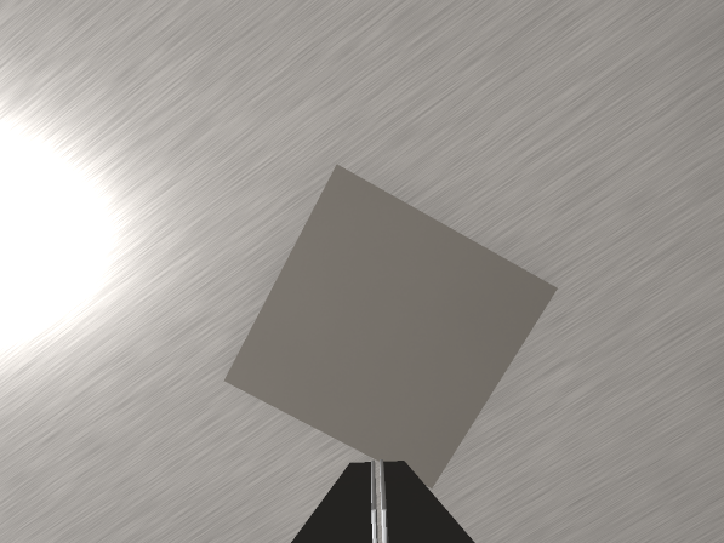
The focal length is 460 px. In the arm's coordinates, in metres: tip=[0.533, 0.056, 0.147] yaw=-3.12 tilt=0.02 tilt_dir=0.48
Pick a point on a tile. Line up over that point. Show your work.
Tile: at (387, 327)
Where the gripper would land: (378, 377)
Offset right in the image ≈ 0.003 m
Offset up in the image ≈ 0.017 m
Image right, in the arm's axes = (cos(yaw), sin(yaw)) = (cos(-3.12), sin(-3.12)) = (-1.000, -0.022)
Image up, in the arm's axes = (-sin(yaw), cos(yaw)) = (0.022, -1.000)
Move = offset right × image right + offset up × image up = 0.003 × (-1.000, -0.022) + 0.017 × (0.022, -1.000) = (-0.003, -0.017) m
Goal = tip + move = (0.533, 0.056) + (-0.003, -0.017) = (0.530, 0.039) m
Length of the move = √((-0.003)² + (-0.017)²) = 0.017 m
Lined up already (within 0.02 m)? 0.017 < 0.02, so yes
